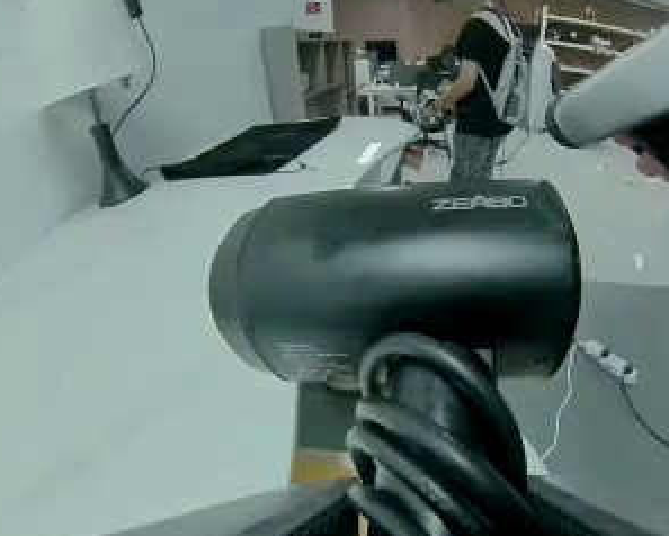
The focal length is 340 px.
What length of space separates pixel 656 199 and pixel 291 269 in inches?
145.82

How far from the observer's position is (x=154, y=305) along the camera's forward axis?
1.042 feet

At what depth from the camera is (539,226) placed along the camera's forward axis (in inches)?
3.84

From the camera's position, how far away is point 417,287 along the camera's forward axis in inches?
4.17

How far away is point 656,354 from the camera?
0.865 metres

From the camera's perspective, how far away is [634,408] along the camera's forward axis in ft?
2.402

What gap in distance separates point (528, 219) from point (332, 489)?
10.9cm

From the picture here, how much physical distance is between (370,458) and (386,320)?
4.5 cm

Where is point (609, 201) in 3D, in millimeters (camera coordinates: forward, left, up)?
(2278, -2269, 662)

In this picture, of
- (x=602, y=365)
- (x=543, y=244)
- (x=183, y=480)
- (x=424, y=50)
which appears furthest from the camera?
(x=424, y=50)

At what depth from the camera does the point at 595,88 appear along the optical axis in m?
0.103

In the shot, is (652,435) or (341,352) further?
(652,435)

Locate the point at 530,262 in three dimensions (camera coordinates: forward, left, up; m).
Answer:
(0.095, -0.061, 0.003)

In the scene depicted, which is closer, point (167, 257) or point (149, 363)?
point (149, 363)

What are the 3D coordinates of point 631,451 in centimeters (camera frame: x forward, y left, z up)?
(63.0, -82.5, -51.9)

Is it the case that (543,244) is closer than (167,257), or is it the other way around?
(543,244)

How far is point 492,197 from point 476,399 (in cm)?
6.9

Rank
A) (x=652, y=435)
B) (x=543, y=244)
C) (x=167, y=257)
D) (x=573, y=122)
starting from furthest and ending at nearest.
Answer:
(x=652, y=435)
(x=167, y=257)
(x=573, y=122)
(x=543, y=244)

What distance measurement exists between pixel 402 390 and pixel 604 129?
0.132 meters

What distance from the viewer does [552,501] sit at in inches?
2.73

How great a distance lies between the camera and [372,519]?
0.081m

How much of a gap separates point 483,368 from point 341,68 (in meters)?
1.943

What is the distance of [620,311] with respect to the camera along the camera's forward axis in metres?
1.082
